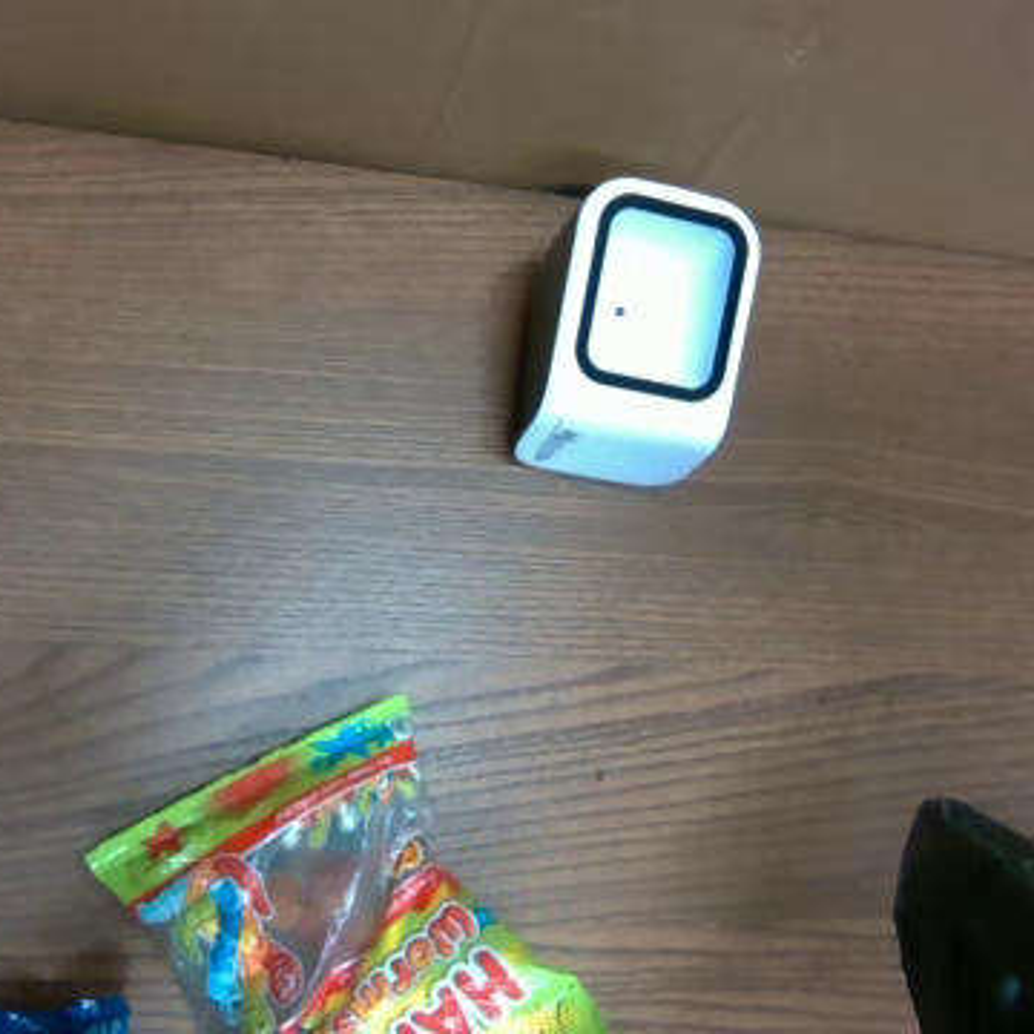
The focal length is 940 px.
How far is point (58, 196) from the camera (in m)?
0.450
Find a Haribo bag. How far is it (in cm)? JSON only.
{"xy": [331, 934], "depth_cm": 35.9}
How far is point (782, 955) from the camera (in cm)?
43.5
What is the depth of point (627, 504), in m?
0.474
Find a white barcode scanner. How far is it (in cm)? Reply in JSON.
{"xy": [644, 282], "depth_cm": 41.5}
